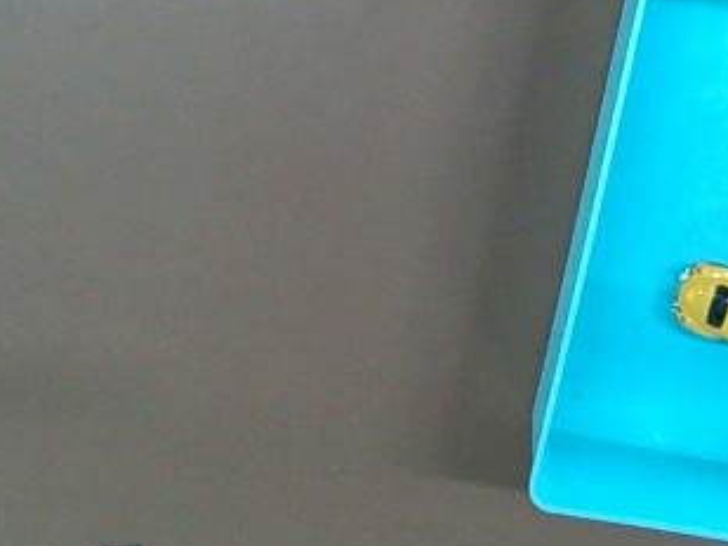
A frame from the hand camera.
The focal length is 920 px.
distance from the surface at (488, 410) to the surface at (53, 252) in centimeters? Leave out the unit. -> 29.6
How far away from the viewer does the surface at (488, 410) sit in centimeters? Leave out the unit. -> 59.8
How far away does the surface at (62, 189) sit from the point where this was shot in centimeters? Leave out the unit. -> 59.6
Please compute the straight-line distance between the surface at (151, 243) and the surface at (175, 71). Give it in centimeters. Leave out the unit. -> 10.9
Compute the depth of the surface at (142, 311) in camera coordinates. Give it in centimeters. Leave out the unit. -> 60.7
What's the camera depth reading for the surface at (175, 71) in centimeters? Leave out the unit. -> 57.4
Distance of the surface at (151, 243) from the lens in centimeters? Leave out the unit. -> 59.7
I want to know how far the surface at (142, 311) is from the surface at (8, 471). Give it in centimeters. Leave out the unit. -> 14.5
